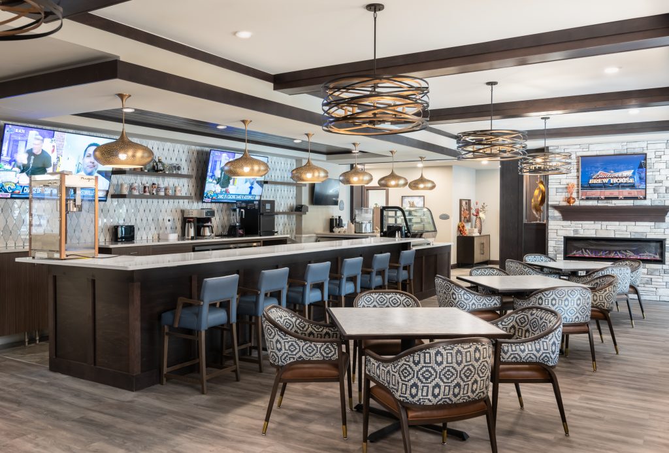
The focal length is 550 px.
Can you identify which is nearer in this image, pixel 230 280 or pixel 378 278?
pixel 230 280

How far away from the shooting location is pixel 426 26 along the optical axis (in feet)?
13.8

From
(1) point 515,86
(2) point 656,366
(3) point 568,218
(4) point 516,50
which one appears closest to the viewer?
(4) point 516,50

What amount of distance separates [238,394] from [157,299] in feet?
3.55

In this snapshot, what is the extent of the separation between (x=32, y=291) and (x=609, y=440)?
5.93m

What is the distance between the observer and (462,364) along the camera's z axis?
288cm

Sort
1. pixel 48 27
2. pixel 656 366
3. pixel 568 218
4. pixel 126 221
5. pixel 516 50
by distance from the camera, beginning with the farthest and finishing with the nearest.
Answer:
pixel 568 218 → pixel 126 221 → pixel 656 366 → pixel 516 50 → pixel 48 27

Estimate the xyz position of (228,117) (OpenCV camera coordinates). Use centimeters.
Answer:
(-118, -122, 616)

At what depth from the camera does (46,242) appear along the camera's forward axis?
16.9ft

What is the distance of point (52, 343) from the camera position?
5.04 metres

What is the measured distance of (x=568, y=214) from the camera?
10.2 meters

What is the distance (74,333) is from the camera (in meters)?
4.90

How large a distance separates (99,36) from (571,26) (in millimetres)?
3568

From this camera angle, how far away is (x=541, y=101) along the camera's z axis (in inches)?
275

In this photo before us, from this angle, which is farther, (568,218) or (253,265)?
(568,218)

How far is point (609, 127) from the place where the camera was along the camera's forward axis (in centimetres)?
881

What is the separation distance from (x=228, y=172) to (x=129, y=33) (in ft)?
7.20

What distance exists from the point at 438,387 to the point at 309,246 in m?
4.23

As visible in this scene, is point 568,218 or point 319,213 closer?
point 568,218

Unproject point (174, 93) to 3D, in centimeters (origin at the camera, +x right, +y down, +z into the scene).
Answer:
(-141, -117, 487)

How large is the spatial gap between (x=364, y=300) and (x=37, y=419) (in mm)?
2525

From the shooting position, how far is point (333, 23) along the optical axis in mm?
4156

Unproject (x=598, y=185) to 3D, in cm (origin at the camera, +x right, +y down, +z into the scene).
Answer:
(476, -73, 999)
